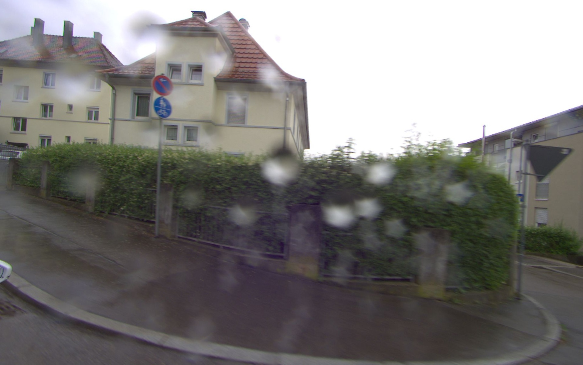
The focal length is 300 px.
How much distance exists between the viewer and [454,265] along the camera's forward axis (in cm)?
525

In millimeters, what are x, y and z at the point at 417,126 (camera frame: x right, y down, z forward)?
(2206, -1091, 5301)

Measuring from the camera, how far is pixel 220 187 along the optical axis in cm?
547

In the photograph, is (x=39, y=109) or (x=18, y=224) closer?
(x=18, y=224)

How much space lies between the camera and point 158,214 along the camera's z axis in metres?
6.05

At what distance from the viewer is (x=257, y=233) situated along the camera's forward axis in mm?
5211

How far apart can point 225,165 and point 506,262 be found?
5.98 meters

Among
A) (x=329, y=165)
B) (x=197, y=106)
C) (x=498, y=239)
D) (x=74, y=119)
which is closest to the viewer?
(x=329, y=165)

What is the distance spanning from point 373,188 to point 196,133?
1076 centimetres

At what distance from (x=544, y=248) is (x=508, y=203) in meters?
14.1

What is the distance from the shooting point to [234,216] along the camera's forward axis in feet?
17.6

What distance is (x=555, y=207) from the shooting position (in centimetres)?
1811

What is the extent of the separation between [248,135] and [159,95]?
819cm

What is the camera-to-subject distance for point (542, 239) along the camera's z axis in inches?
629

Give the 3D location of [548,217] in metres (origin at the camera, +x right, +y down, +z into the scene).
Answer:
(15.91, 1.60, 18.67)

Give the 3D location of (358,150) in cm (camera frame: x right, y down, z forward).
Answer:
(113, -67, 515)

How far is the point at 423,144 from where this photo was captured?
564 cm

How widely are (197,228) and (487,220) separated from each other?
5.43 meters

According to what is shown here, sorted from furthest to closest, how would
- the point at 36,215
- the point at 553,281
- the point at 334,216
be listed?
the point at 553,281
the point at 36,215
the point at 334,216

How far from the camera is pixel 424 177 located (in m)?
5.14

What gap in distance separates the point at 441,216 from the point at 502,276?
2136 millimetres

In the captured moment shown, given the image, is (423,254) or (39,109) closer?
(423,254)

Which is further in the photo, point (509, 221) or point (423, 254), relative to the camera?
point (509, 221)
